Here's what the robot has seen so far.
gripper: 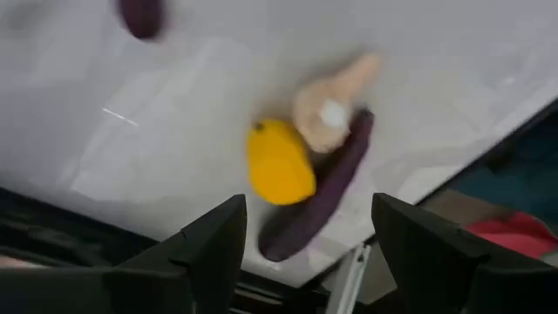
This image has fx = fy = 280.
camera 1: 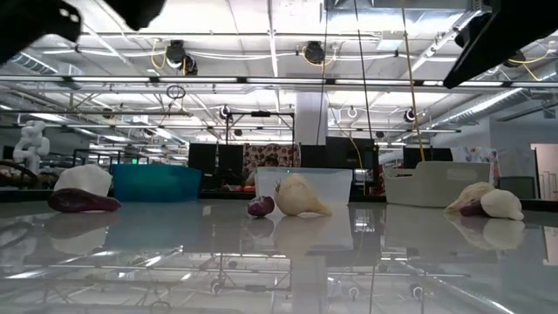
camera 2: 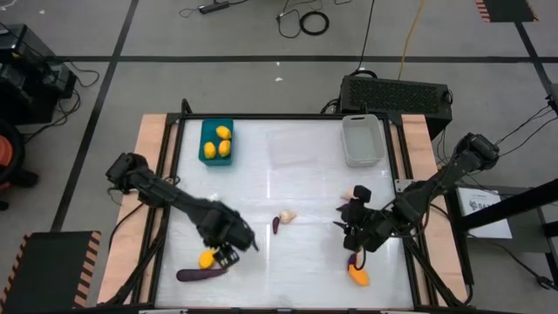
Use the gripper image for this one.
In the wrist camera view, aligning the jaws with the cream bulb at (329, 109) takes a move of 0.7 in to the right and 1.0 in up.
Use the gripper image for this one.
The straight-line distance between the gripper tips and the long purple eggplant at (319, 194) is 4.4 in.
